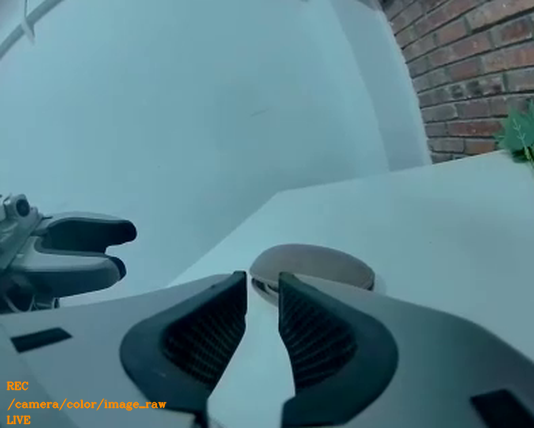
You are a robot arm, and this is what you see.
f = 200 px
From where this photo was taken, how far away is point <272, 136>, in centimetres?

Roughly 75.7 centimetres.

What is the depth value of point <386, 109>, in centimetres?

It's about 61.3 centimetres away.

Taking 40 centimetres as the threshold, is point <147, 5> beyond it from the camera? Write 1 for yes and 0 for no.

1

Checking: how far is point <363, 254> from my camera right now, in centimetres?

It's about 30.3 centimetres away.

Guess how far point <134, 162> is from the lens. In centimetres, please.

The camera is 74.1 centimetres from point <134, 162>.

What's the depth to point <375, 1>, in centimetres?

That's 45.7 centimetres.

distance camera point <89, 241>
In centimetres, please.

Somewhere near 19.3 centimetres.

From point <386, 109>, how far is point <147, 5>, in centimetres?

Around 108.9 centimetres, point to point.

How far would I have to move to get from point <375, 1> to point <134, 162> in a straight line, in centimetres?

I'd say 116.7 centimetres.

